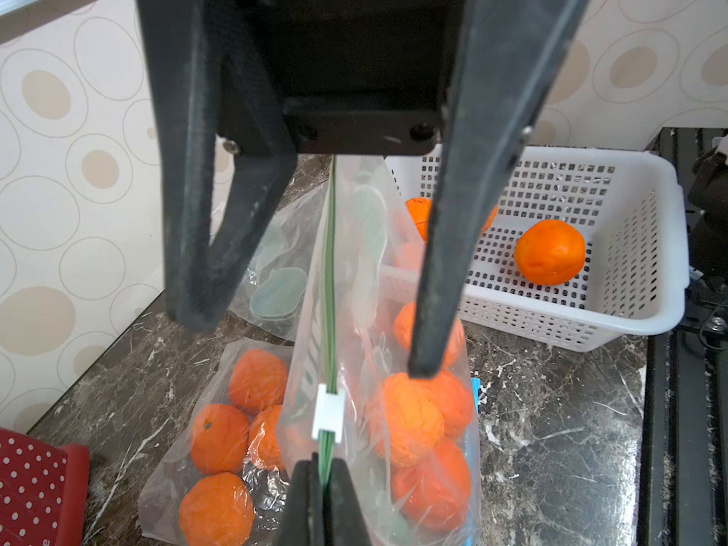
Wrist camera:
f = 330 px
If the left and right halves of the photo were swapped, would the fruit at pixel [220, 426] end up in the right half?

Yes

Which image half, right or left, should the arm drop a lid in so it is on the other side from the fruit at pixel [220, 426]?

Right

